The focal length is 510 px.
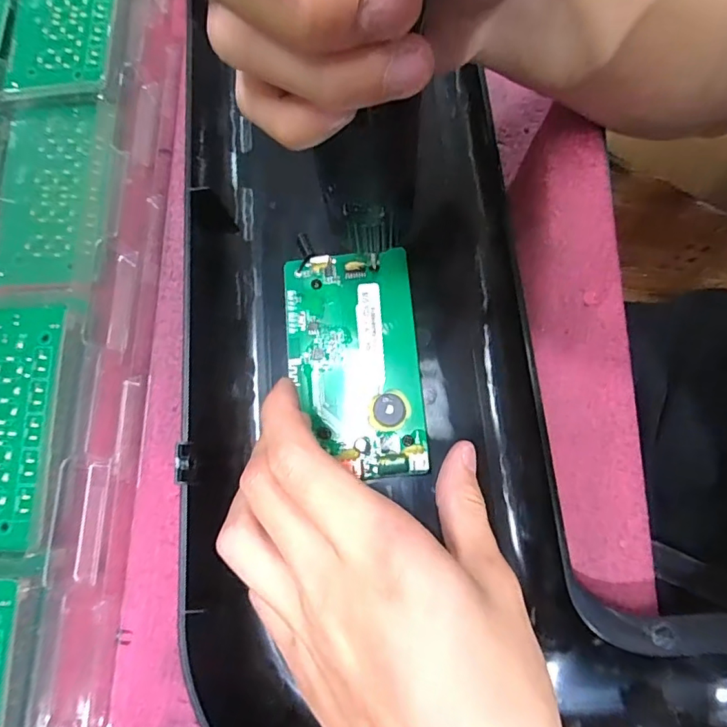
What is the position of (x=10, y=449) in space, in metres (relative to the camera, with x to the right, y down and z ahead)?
(-0.155, 0.038, 0.222)

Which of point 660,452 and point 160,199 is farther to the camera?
point 660,452

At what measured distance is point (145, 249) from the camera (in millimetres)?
269

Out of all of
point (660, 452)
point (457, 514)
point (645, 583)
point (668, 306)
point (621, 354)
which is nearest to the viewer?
point (457, 514)

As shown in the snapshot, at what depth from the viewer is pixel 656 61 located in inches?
8.56

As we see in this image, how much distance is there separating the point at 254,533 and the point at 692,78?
27.8cm

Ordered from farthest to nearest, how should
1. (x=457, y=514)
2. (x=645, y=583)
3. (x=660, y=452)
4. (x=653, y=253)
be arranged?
(x=653, y=253)
(x=660, y=452)
(x=645, y=583)
(x=457, y=514)

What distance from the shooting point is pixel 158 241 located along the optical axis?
27.0cm

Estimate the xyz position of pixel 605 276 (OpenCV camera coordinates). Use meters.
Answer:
(0.115, -0.041, 0.239)

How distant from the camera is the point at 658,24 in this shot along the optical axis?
206 mm

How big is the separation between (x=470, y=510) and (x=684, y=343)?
294mm

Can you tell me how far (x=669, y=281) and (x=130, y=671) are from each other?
78.8cm

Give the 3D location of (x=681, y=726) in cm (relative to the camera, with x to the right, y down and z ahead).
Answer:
(11.7, 13.4, 18.7)

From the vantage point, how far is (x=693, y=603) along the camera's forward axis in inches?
13.52

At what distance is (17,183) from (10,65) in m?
0.07

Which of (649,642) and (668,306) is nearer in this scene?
(649,642)

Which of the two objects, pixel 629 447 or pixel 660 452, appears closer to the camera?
pixel 629 447

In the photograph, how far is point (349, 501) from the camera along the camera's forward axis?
15.4 cm

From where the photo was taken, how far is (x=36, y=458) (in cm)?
22.0

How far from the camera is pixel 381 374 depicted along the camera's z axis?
0.23m

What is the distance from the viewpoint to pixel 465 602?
5.75 inches

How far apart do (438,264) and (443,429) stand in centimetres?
9.2

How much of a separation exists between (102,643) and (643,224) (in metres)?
0.67
